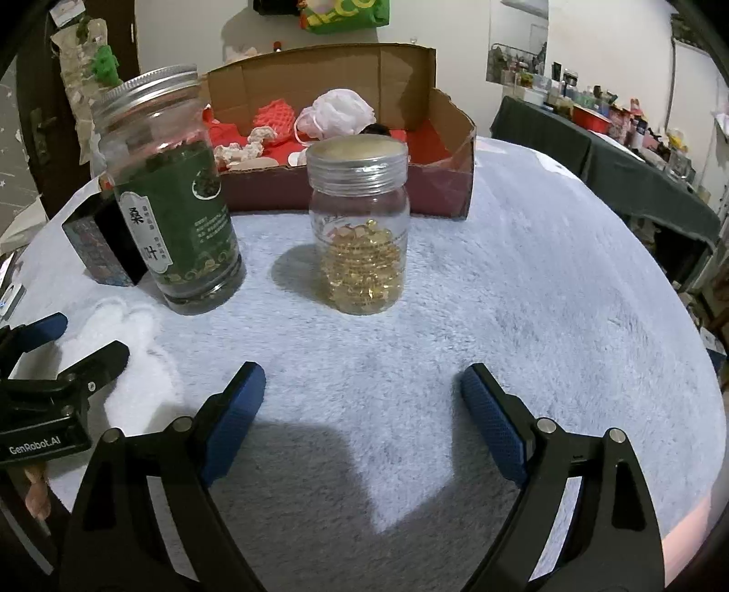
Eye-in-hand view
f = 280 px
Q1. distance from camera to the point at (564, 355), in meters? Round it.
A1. The point at (564, 355) sits about 0.11 meters away.

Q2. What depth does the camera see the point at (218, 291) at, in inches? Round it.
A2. It's 5 inches away.

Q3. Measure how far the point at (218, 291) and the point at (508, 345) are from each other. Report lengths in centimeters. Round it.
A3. They're about 15 centimeters apart.

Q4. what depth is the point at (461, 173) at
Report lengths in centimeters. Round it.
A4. Around 16 centimeters.

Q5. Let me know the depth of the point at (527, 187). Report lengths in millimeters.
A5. 248 millimeters or so.

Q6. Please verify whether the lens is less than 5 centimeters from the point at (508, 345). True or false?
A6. false

